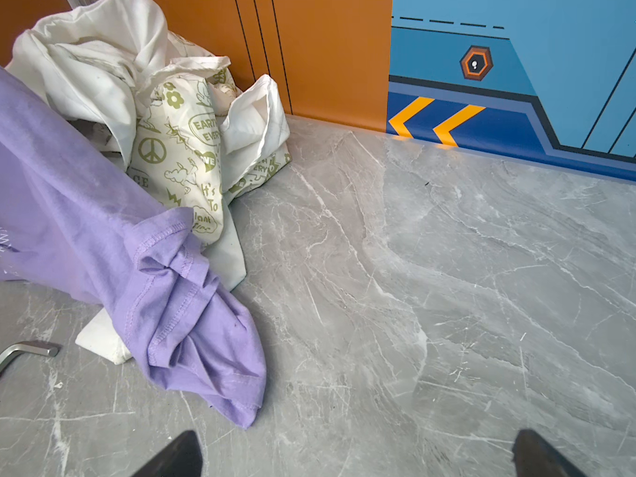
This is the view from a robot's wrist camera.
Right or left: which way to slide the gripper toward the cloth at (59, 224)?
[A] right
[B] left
[B] left
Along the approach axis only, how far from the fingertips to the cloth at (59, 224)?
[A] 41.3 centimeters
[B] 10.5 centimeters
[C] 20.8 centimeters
[C] 20.8 centimeters
